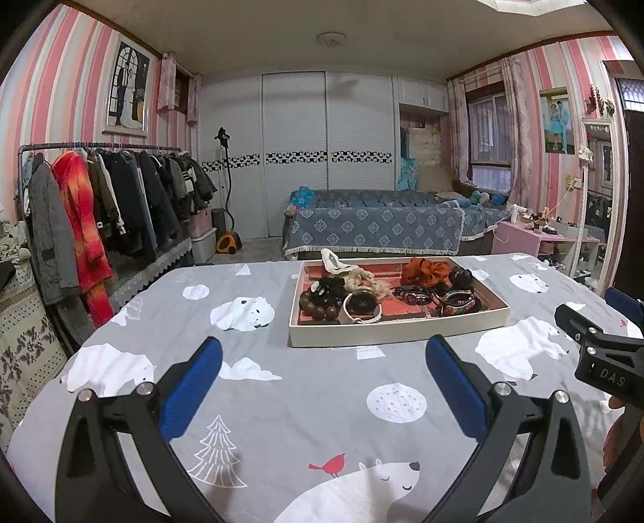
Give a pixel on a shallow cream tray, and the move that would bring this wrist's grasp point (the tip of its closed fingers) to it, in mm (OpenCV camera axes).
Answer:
[399, 332], offset (101, 55, 176)

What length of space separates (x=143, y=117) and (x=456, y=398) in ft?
9.795

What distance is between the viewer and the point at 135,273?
145.2cm

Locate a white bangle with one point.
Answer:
(360, 316)

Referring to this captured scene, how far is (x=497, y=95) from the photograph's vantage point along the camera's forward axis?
2.104 metres

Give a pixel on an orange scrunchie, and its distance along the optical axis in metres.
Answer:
[427, 272], 0.445 metres

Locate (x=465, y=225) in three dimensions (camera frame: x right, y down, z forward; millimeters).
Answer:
(1131, -302, 1713)

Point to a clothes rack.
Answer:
(101, 217)

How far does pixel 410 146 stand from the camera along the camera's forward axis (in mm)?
3438

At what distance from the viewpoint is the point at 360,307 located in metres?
0.373

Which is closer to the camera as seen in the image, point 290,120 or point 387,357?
point 387,357

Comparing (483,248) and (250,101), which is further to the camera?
(250,101)

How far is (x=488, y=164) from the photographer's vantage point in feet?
8.908

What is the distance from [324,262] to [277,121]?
3.390 meters

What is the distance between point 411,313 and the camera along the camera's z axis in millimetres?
376

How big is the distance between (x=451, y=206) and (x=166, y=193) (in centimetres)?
275.6

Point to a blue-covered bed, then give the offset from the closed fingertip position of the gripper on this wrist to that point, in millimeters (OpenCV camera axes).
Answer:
(374, 229), offset (362, -270, 1541)

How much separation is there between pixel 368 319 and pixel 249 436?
0.231 meters

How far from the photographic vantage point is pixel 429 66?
2.555 m

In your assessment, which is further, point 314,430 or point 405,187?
point 405,187

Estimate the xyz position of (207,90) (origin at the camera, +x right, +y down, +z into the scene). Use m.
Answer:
(-1.752, -2.653, 2.791)

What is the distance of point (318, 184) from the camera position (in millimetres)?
3507

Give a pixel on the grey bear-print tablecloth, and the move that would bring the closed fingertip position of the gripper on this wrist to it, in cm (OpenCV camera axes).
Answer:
(306, 402), offset (-1.6, 10.8, 9.7)
